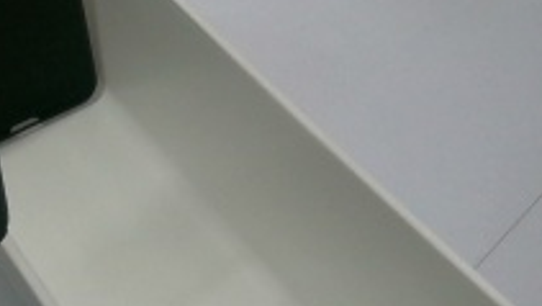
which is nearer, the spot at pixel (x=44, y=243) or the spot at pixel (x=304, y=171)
the spot at pixel (x=304, y=171)

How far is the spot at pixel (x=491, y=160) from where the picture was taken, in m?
~0.308 m

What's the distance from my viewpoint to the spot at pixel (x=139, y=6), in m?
~0.217 m

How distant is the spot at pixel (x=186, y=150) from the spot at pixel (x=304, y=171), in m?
~0.077 m

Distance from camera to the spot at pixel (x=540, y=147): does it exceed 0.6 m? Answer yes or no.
no

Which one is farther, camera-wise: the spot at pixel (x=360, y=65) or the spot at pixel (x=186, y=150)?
the spot at pixel (x=360, y=65)

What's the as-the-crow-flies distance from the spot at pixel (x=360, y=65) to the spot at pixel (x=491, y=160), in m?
~0.091 m

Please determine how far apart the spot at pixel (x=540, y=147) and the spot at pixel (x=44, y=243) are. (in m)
~0.266 m

